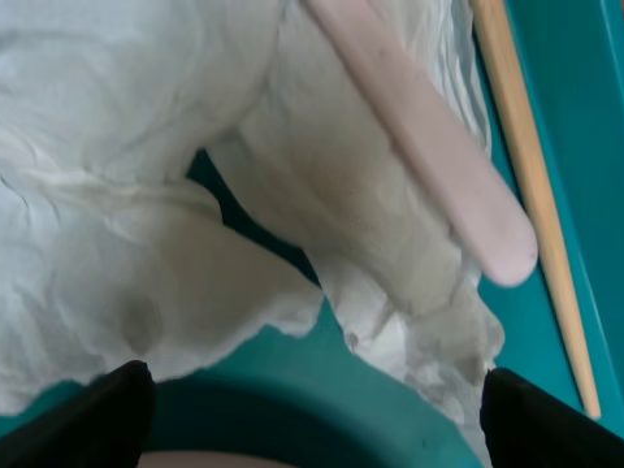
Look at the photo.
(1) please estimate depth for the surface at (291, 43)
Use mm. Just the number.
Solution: 92
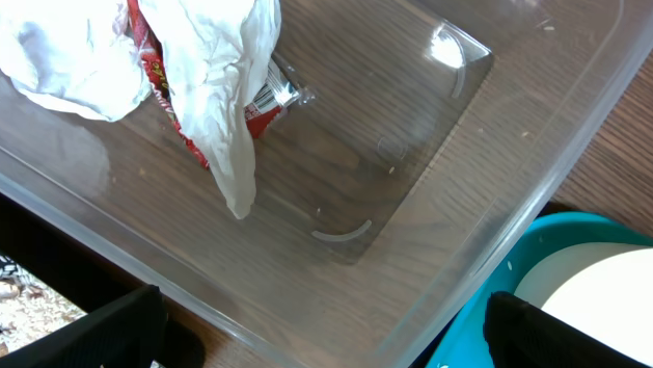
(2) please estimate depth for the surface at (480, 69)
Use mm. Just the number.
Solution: 197
